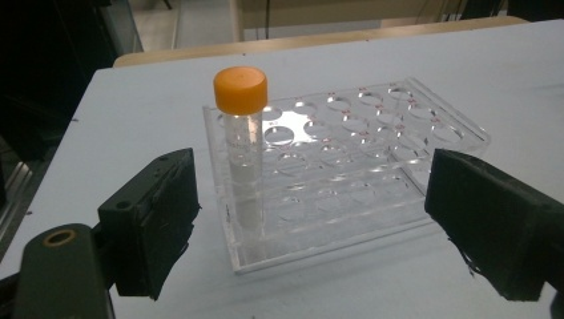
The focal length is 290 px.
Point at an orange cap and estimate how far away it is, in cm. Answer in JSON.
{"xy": [240, 81], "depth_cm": 10.9}
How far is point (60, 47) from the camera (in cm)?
105.2
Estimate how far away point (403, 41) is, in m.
0.459
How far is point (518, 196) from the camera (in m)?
0.067
